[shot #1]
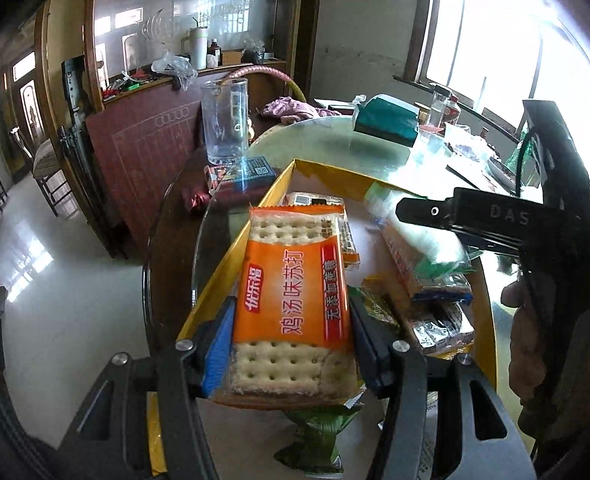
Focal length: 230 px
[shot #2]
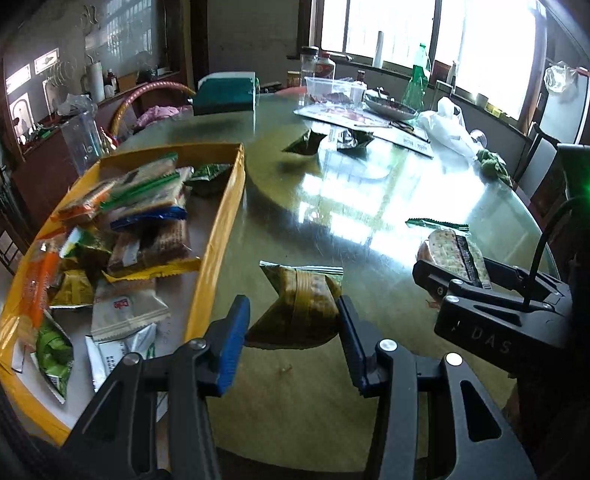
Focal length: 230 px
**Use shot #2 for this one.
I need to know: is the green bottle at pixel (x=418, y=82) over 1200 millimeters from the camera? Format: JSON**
{"estimate": false}

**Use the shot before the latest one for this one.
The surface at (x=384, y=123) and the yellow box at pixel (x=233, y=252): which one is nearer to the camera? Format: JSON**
{"estimate": "yellow box at pixel (x=233, y=252)"}

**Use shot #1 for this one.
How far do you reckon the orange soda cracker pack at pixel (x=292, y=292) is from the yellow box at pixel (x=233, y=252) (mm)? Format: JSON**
{"estimate_mm": 68}

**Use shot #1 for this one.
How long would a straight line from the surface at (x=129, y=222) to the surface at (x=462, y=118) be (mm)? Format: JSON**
{"estimate_mm": 2101}

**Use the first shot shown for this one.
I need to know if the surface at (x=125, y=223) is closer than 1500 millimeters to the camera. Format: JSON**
{"estimate": true}

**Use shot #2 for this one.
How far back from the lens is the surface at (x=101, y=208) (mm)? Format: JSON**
{"estimate_mm": 143}

